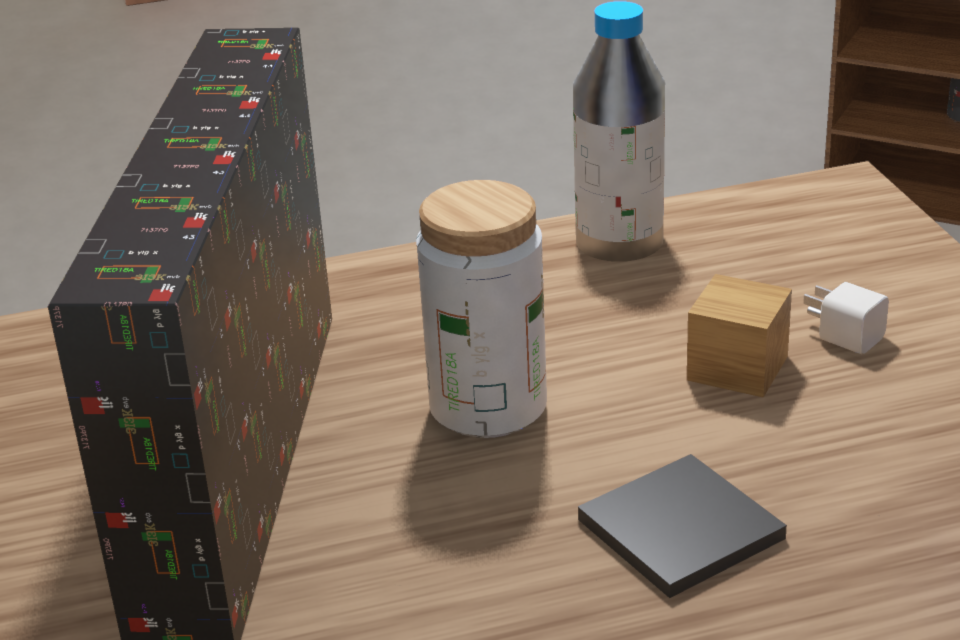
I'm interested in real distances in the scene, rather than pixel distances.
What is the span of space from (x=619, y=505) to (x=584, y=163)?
285 mm

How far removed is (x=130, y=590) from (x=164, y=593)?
16mm

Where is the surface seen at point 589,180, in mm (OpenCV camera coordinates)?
(71, -90, 1058)

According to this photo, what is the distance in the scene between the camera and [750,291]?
3.120 feet

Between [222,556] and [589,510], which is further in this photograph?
[589,510]

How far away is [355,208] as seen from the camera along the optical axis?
9.976 ft

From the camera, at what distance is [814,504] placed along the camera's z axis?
857 millimetres

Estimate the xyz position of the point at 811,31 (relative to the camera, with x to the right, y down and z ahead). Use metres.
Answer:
(0.739, -0.643, 3.652)

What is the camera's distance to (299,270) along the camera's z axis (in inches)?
36.66

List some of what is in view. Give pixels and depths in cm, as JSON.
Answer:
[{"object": "charger", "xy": [849, 316], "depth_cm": 96.2}, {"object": "block", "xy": [738, 335], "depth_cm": 92.7}]

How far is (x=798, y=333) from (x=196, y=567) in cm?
41.9

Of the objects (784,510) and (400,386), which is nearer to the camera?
(784,510)

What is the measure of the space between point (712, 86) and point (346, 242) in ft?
3.10

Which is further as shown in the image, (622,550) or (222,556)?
(622,550)

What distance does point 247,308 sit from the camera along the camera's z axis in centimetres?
80.3

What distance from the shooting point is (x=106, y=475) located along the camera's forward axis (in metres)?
0.73

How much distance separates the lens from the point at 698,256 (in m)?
1.08

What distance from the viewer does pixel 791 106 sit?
3.33 meters
